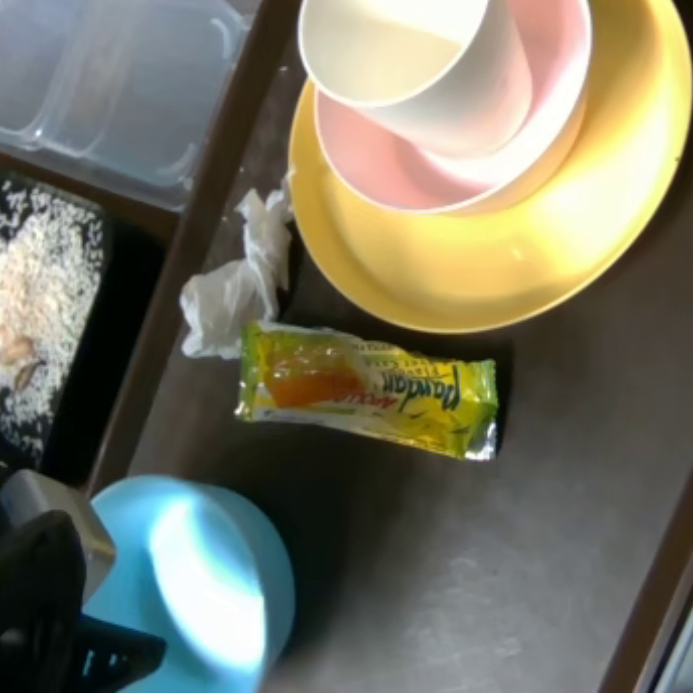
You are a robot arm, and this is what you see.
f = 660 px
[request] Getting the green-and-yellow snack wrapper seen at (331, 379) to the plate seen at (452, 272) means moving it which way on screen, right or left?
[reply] right
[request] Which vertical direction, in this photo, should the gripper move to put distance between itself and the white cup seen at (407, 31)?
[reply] down
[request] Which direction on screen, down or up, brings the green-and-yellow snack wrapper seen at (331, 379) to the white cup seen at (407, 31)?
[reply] up
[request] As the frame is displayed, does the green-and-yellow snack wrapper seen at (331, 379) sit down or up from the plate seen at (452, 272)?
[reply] down
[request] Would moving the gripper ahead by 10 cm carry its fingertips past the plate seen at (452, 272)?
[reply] nope
